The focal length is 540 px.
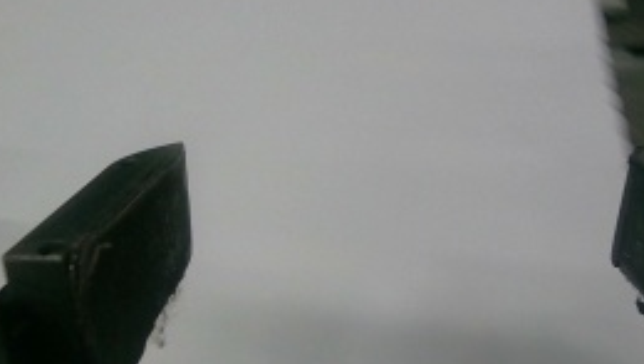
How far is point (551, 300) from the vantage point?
0.161 m

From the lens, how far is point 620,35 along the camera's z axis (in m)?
1.228

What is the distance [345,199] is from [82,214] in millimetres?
133

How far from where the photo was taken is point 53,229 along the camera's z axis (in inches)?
2.74

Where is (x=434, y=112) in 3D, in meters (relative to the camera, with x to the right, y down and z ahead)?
(0.048, -0.030, 0.226)

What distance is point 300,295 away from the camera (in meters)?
0.175

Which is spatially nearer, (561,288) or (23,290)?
(23,290)

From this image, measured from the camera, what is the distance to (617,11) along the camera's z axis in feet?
4.186

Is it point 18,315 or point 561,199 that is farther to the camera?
point 561,199

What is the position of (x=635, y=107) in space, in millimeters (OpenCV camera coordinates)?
(642, -152, 1061)

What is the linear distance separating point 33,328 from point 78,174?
18.0 centimetres

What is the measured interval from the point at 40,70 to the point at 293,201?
180 mm

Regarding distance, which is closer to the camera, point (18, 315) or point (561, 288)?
point (18, 315)

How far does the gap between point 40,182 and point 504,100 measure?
0.198m

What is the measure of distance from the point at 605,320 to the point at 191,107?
18.8cm

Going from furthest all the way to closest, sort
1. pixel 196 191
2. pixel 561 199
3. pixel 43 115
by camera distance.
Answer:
1. pixel 43 115
2. pixel 196 191
3. pixel 561 199

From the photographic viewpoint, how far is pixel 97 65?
0.289 m

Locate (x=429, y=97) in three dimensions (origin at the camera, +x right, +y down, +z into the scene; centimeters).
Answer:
(4.7, -3.7, 23.2)

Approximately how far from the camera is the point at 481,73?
0.240m

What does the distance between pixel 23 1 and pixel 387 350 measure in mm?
338

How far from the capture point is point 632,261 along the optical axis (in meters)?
0.090

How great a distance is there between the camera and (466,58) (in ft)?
0.813

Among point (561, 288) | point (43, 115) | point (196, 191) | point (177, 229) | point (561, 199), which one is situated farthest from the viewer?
point (43, 115)
